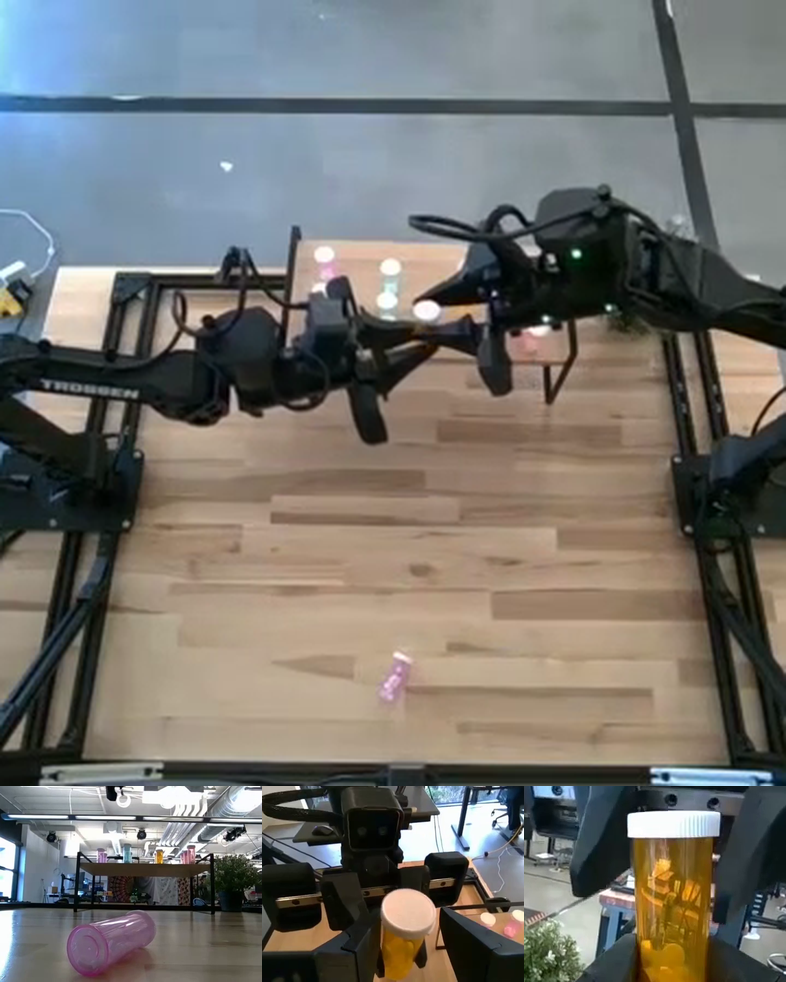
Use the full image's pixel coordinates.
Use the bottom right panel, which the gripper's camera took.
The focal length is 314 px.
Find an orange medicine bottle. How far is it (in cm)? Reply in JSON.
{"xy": [672, 916], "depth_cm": 8.8}
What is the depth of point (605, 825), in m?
0.13
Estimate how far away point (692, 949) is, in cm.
9.0
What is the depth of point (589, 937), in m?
3.04
